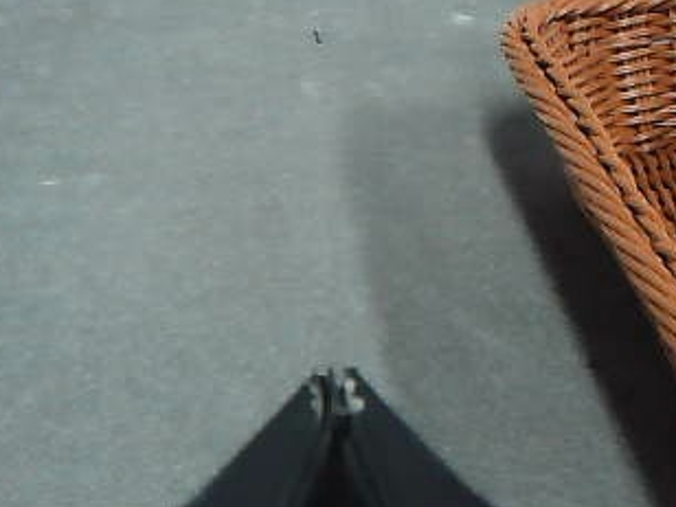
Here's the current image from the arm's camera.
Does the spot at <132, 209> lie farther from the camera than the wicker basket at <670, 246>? yes
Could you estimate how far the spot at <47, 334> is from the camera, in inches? 12.7 inches
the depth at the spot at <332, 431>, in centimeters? 11.3 centimeters
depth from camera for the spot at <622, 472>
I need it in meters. 0.269 meters
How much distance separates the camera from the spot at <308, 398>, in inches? 4.8 inches
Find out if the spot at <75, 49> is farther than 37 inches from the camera no
